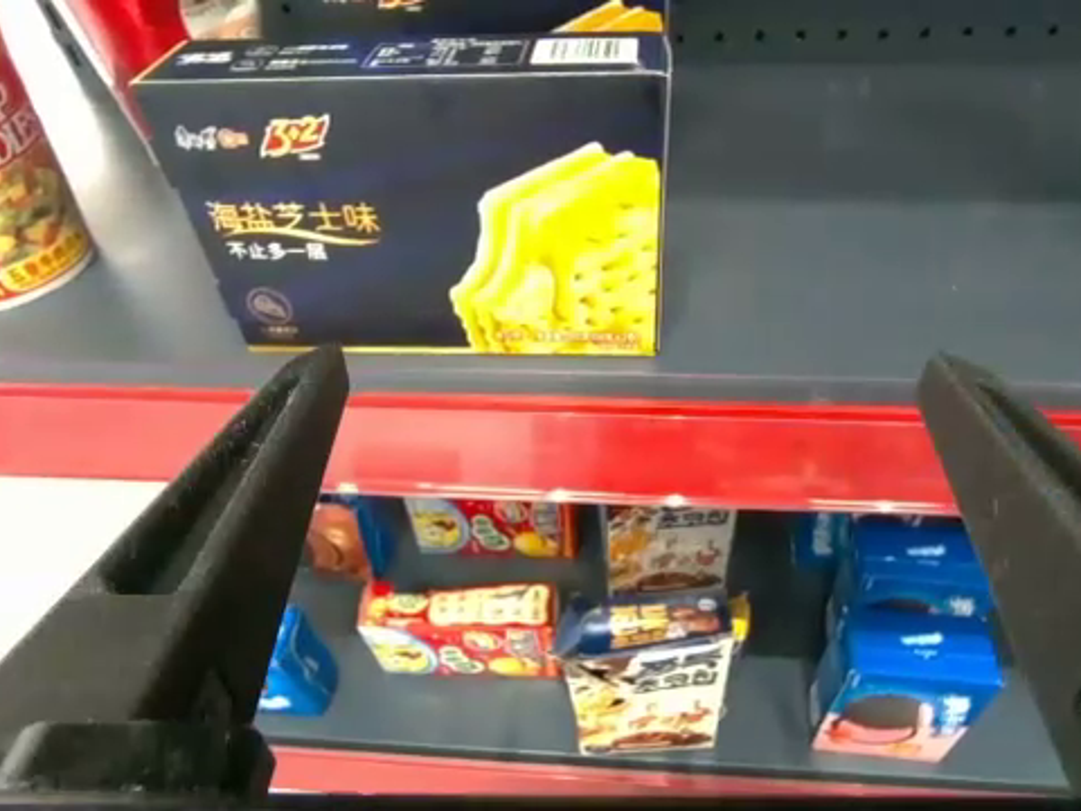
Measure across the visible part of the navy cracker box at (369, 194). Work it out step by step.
True size ≈ 15.3 cm
Opposite edges: (179, 194), (660, 194)
Size in the image = 660 - 179 = 481 px
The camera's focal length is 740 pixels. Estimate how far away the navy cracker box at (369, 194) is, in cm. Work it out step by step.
Distance = focal length × true size / size in the image = 740 × 15.3 / 481 = 23.5 cm
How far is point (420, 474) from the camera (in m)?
0.28
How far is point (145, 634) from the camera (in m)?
0.07
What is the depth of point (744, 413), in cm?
25.3
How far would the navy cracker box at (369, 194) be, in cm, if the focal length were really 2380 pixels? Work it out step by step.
Distance = focal length × true size / size in the image = 2380 × 15.3 / 481 = 75.7 cm
